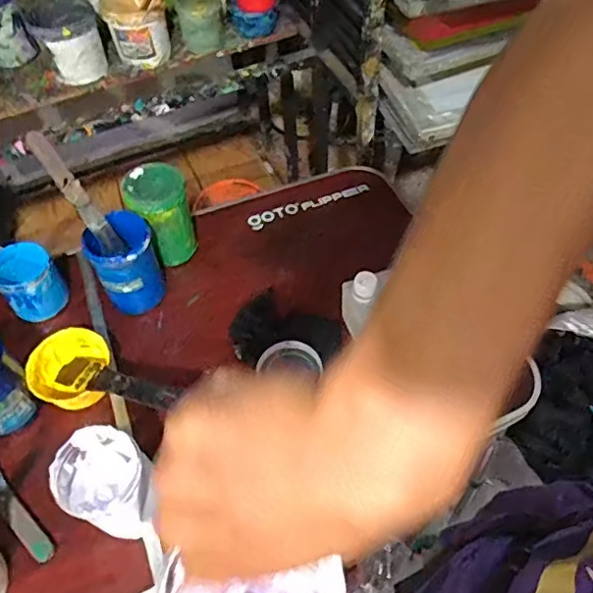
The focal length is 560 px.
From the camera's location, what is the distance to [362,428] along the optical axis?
0.602 ft

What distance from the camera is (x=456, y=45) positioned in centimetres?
92.8

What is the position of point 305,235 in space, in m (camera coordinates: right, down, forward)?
(0.018, -0.118, 1.059)

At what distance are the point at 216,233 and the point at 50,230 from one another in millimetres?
1125

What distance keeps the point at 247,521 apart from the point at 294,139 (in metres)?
1.657

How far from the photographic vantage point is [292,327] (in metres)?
0.930

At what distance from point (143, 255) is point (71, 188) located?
0.460ft

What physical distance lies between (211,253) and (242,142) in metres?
1.027

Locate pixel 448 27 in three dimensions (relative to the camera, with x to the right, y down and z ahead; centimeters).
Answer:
(25.6, -45.3, 90.3)

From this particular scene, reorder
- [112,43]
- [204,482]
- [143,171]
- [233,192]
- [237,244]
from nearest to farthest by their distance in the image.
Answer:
[204,482] < [143,171] < [237,244] < [112,43] < [233,192]

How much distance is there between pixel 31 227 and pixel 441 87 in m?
1.473

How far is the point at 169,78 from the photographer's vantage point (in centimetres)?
118.0

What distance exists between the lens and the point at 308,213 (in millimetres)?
1074

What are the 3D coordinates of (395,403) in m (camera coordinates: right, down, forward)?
(0.032, 0.034, 0.181)

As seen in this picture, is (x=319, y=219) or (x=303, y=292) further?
(x=319, y=219)

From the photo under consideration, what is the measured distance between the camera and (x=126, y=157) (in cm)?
195.8

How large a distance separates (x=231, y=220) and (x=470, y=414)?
0.903 metres

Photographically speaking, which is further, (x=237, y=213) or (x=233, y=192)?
(x=233, y=192)

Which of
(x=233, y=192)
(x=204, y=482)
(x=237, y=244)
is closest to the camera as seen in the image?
(x=204, y=482)

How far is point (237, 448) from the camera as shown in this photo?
19.8cm

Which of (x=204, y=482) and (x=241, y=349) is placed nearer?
(x=204, y=482)

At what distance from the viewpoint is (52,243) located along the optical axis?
194.1 cm

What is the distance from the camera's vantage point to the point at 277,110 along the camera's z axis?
1717mm
